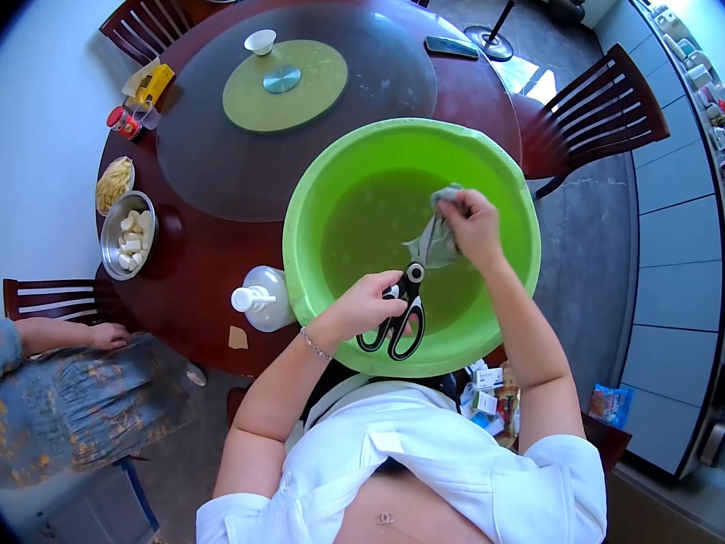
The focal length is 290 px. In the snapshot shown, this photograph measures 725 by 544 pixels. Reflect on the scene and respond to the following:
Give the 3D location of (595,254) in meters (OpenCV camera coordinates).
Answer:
(1.496, -0.128, 1.404)

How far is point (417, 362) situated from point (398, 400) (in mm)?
61

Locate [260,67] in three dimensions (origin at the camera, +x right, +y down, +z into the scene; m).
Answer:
(-0.285, -0.556, 0.602)

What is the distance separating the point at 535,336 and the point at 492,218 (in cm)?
16.2

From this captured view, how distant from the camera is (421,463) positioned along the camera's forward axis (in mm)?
187

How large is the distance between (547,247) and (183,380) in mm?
1925

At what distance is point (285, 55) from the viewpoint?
611mm

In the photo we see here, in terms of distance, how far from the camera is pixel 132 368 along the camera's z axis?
0.63 meters

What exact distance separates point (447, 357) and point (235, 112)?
0.72 meters

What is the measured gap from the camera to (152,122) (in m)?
0.60

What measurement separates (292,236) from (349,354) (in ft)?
0.61

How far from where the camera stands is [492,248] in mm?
339

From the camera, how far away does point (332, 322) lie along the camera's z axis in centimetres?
30.2

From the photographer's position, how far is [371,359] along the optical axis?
0.39 m

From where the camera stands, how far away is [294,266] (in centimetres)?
40.5

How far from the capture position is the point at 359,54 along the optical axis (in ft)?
2.01

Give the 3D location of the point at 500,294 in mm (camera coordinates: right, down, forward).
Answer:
(176, 28, 337)
